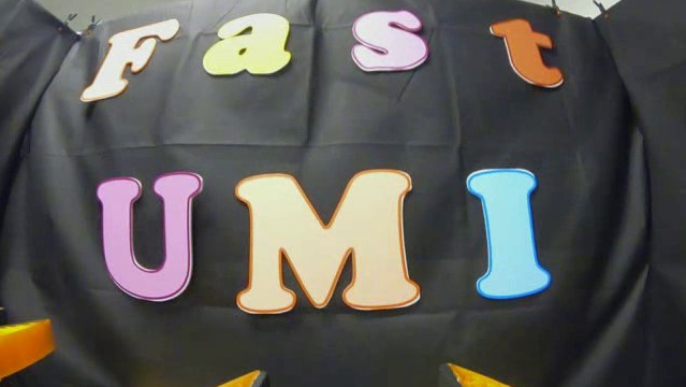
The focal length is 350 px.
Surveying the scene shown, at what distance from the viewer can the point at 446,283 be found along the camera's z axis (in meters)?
0.617

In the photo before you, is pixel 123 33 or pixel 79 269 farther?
pixel 123 33

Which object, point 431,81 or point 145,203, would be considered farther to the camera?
point 431,81

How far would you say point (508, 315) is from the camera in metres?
0.590

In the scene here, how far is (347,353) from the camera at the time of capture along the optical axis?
596mm

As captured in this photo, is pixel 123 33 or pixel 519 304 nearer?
pixel 519 304

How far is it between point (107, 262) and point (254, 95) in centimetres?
53.1

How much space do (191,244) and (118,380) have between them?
0.464 metres

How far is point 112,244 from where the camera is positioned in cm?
59.8

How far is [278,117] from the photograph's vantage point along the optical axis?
71.6 centimetres

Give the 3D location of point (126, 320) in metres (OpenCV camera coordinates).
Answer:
(-0.481, 0.302, 0.589)

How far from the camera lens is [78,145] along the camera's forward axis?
636mm

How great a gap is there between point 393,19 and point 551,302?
883 mm

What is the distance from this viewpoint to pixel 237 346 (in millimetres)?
607

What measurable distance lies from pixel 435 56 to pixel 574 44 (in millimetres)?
528

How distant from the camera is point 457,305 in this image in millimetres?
603

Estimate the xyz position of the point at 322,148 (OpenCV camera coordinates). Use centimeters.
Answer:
(-4.2, -10.5, 70.1)

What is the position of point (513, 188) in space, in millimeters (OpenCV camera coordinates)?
(361, -17, 662)

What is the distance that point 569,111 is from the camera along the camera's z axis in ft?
2.371

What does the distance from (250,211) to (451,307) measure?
1.461ft

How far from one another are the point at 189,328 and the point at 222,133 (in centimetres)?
47.2
